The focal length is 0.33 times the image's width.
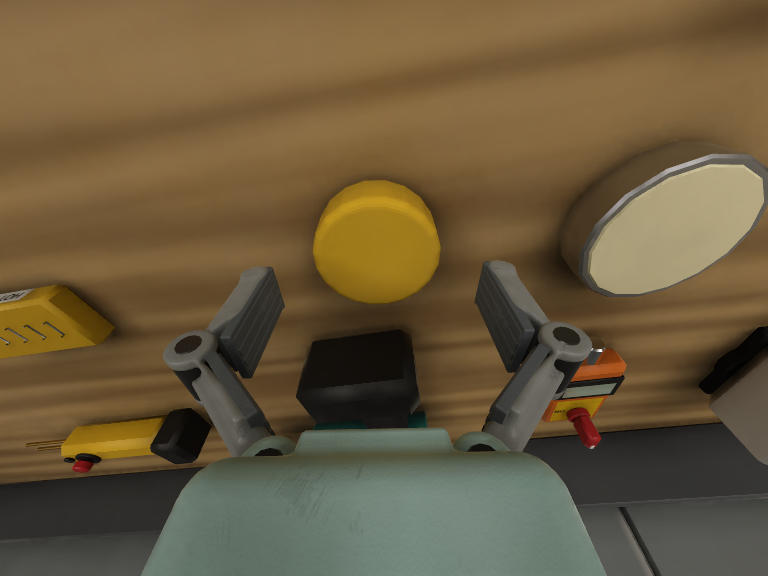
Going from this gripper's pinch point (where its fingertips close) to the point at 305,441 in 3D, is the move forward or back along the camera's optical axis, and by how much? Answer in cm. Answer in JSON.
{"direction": "back", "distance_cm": 7.8}

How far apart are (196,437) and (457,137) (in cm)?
39.3

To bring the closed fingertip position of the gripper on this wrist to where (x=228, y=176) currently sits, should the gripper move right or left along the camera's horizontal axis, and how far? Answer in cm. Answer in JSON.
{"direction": "left", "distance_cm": 8.3}

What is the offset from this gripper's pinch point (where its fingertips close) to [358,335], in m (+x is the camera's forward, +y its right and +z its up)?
(0.094, -0.018, -0.041)

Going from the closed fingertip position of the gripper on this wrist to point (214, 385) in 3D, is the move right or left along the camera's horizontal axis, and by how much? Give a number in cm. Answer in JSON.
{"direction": "left", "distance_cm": 4.6}

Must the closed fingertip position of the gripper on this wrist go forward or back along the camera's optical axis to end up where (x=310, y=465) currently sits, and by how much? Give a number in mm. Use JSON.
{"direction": "back", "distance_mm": 85}

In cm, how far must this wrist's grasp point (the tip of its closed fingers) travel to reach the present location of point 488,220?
8.6

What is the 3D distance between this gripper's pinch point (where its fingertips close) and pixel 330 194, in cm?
6.4

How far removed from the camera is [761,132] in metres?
0.143

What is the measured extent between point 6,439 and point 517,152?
670 mm

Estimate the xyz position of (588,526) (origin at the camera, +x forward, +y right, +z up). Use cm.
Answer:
(34.6, 25.3, -29.5)

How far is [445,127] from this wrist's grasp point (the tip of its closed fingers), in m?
0.085

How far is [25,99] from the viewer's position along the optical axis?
12.9 centimetres

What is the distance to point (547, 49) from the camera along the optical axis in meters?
0.120

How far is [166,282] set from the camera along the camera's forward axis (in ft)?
0.659

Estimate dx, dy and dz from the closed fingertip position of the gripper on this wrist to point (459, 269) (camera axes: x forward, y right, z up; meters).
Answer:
(0.061, 0.056, 0.011)

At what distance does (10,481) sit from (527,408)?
85.0cm

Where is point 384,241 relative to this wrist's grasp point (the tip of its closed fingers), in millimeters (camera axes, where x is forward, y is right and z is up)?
(10, 3, 22)

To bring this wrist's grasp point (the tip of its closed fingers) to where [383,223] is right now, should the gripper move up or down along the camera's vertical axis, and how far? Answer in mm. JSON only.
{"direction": "up", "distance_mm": 30}

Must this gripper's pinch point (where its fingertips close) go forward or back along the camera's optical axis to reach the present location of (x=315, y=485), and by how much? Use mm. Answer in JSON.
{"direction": "back", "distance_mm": 89}
